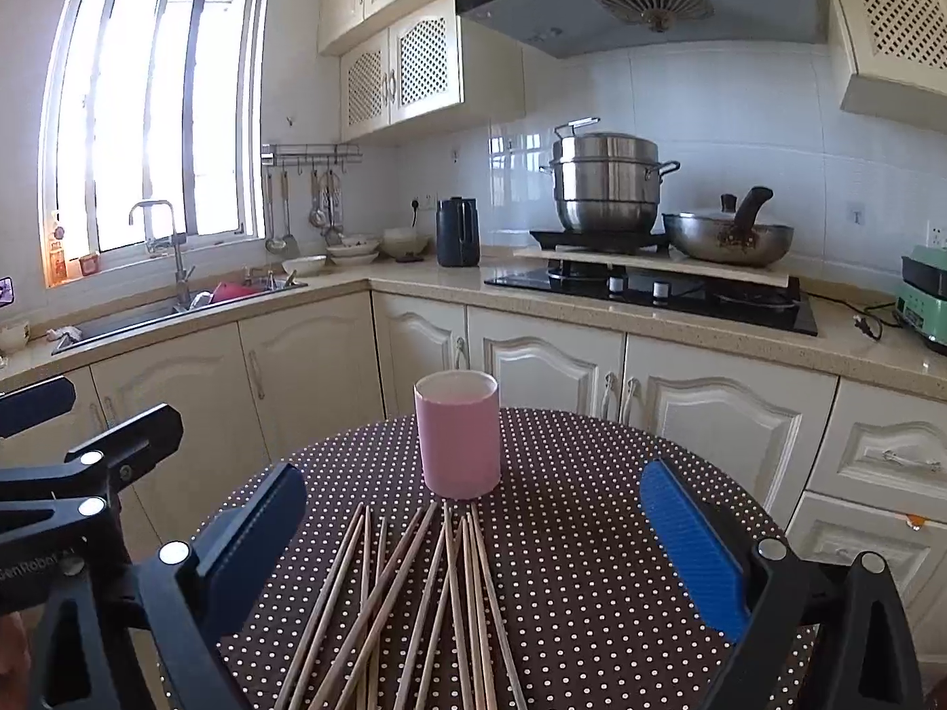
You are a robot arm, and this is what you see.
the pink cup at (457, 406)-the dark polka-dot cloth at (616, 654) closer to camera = The dark polka-dot cloth
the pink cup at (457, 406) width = 84 mm
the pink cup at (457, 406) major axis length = 139 mm
